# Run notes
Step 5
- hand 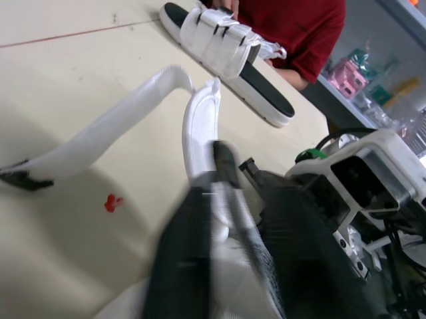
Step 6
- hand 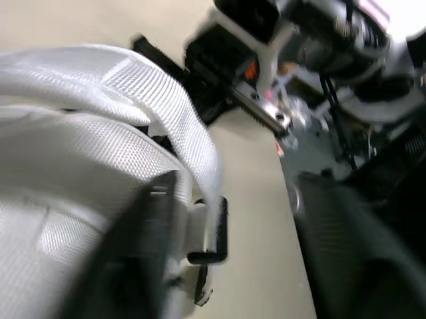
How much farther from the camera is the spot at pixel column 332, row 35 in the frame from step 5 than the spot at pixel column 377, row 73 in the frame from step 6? 613 mm
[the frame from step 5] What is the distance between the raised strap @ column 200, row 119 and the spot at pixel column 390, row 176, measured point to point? 115 mm
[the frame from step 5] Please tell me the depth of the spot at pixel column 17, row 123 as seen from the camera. 164 mm
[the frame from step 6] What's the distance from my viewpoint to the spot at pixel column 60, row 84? 84 mm
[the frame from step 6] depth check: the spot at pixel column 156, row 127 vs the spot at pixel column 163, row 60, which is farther the spot at pixel column 163, row 60
